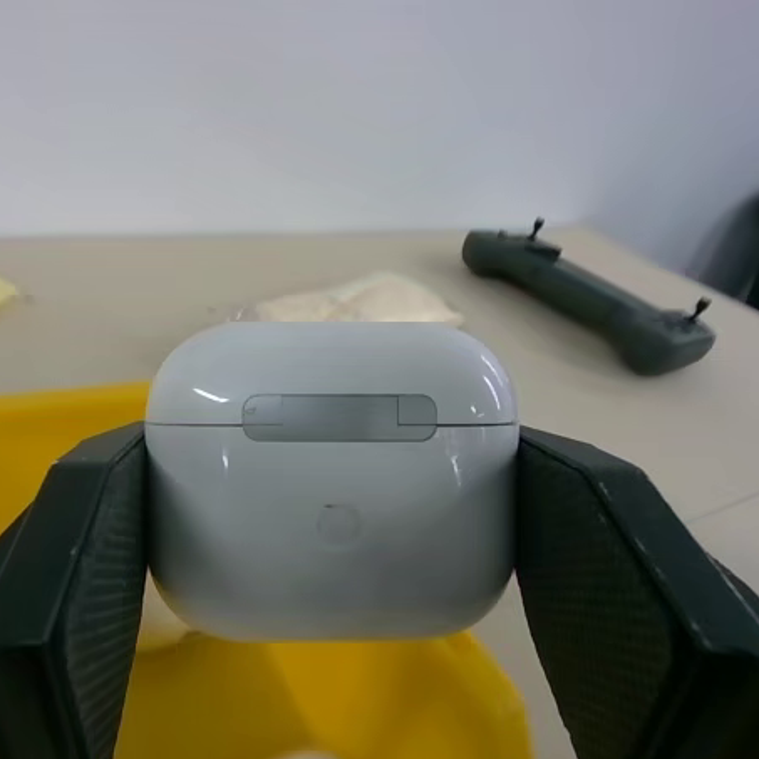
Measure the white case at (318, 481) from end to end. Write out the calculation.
True size ≈ 4.9 cm
Edge pixels: (151, 481), (513, 481)
Apparent size = 513 − 151 = 362 px
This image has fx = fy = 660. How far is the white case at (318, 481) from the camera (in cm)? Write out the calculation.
Depth = focal length × true size ÷ apparent size = 660 × 4.9 ÷ 362 = 8.9 cm
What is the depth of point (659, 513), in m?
0.067
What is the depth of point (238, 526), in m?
0.087
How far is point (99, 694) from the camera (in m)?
0.067
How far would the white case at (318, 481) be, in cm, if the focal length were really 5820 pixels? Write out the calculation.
Depth = focal length × true size ÷ apparent size = 5820 × 4.9 ÷ 362 = 78.8 cm
